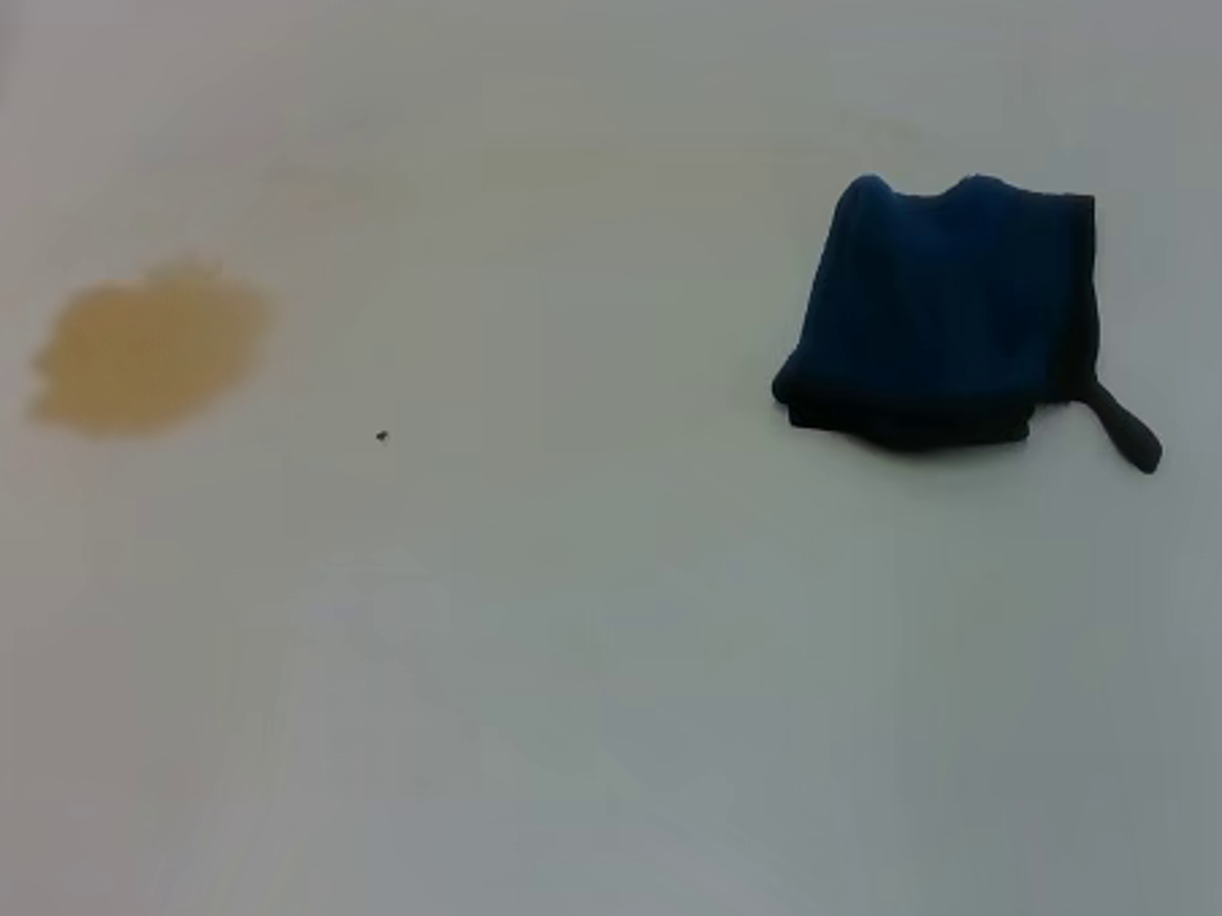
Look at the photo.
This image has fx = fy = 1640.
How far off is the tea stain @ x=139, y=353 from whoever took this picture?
Roughly 60.8 centimetres
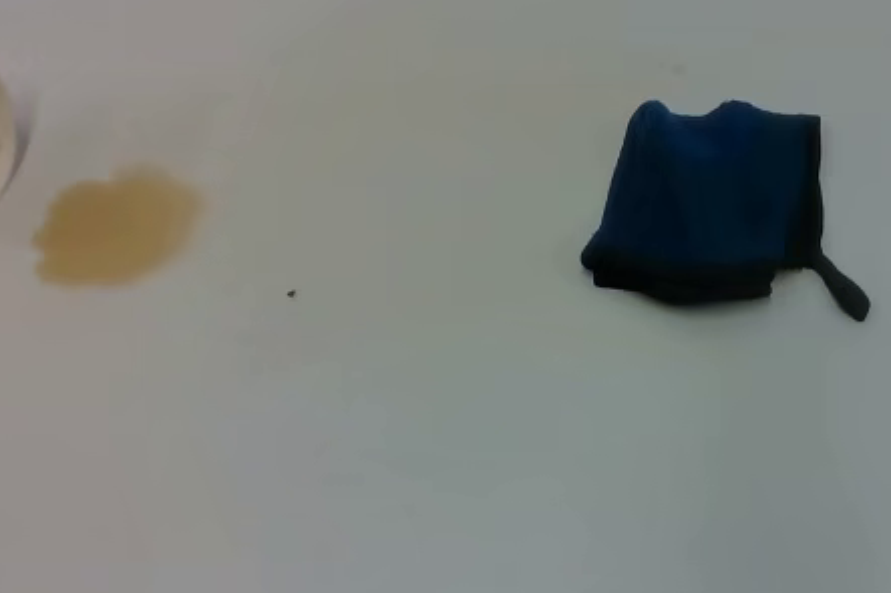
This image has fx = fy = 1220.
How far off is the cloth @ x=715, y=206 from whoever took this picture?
Roughly 59.9 centimetres
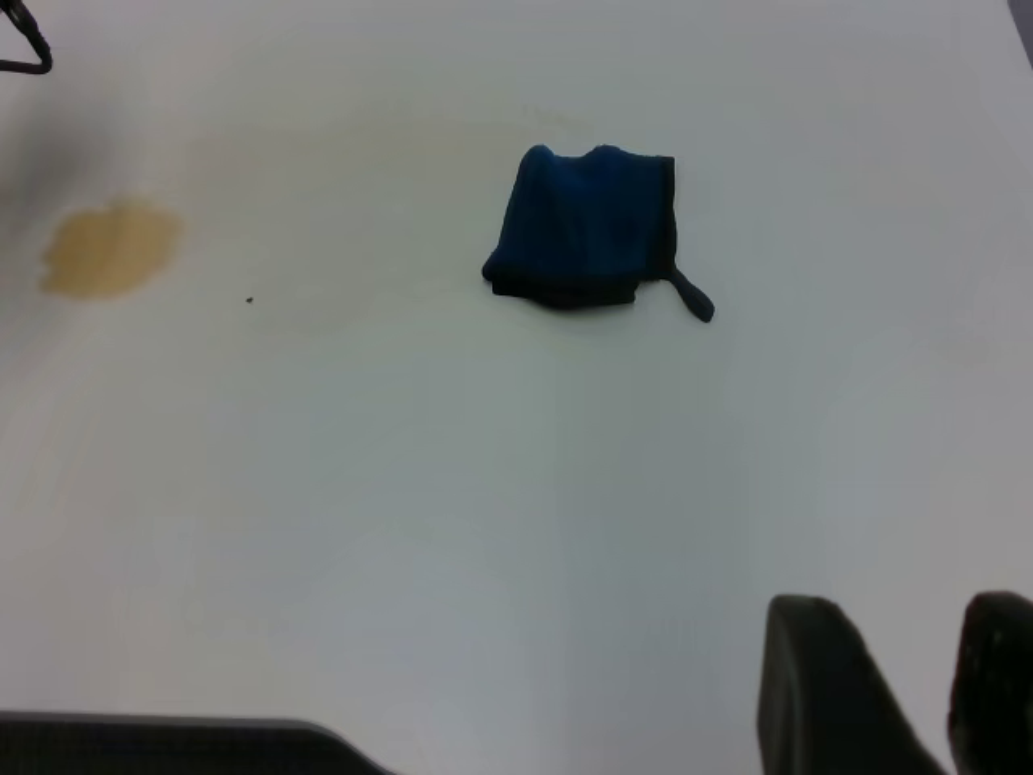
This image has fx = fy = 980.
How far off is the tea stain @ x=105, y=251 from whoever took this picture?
Roughly 60.8 centimetres
